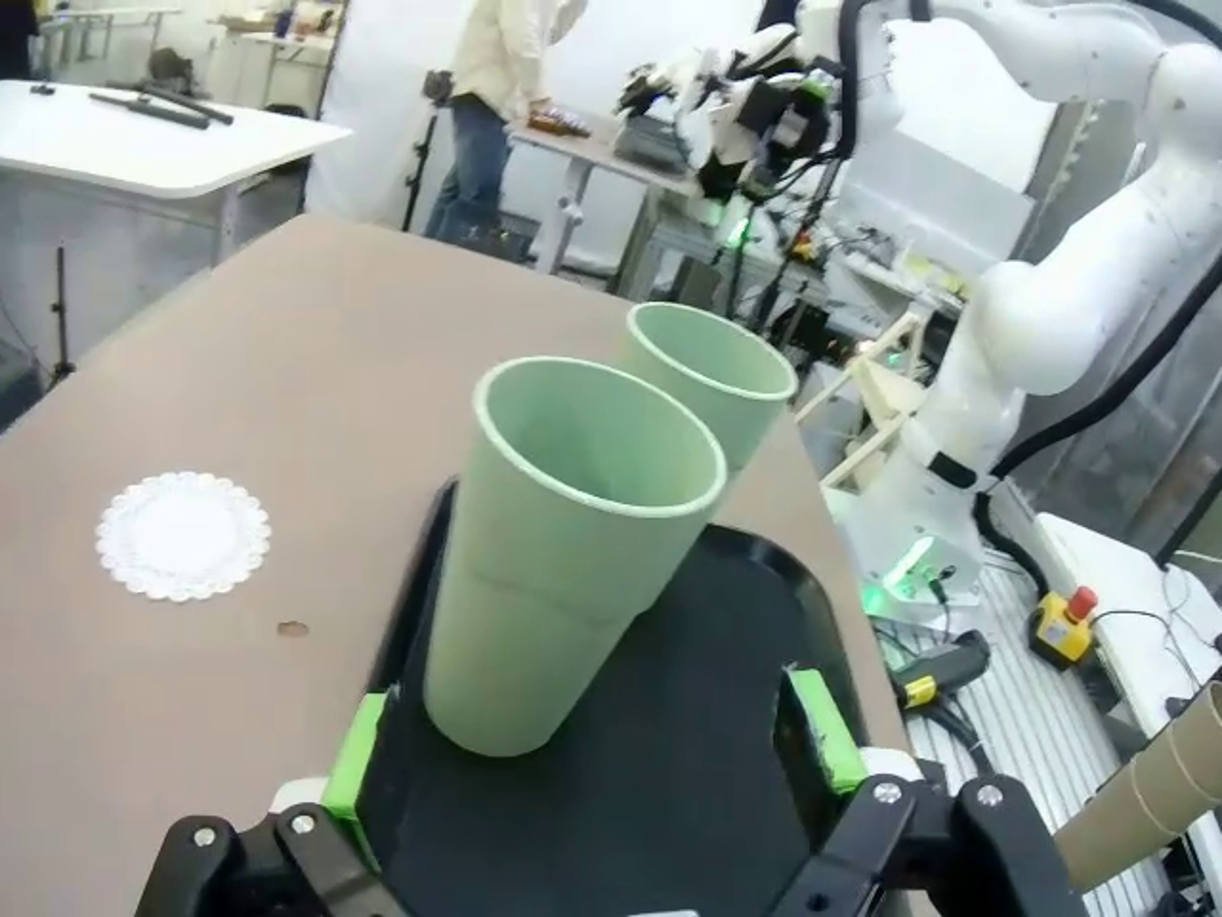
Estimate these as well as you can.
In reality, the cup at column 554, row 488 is 7.4 centimetres wide.
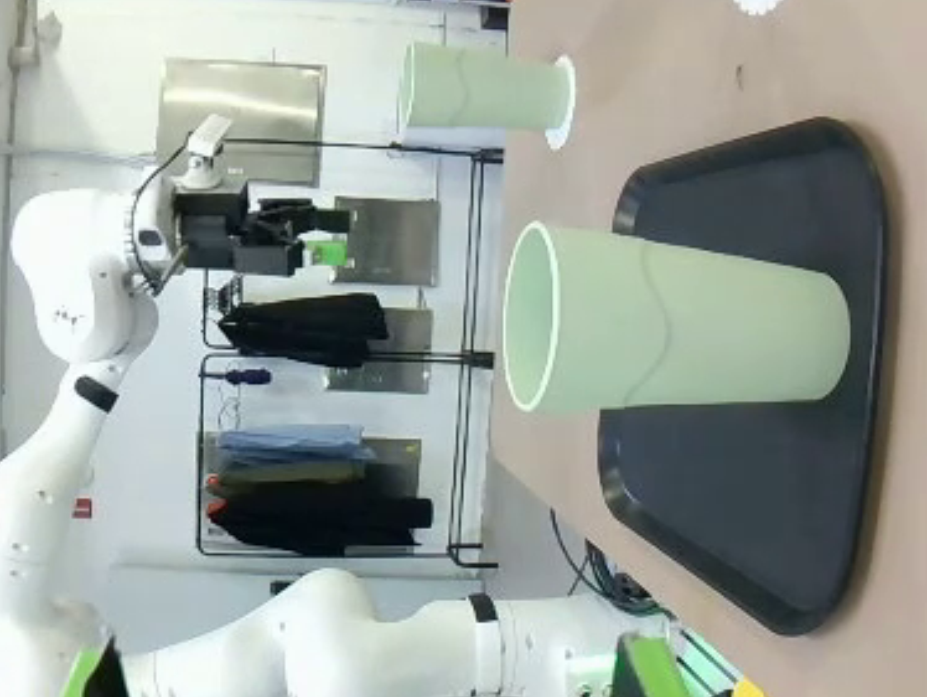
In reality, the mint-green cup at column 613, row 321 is 7.2 centimetres wide.
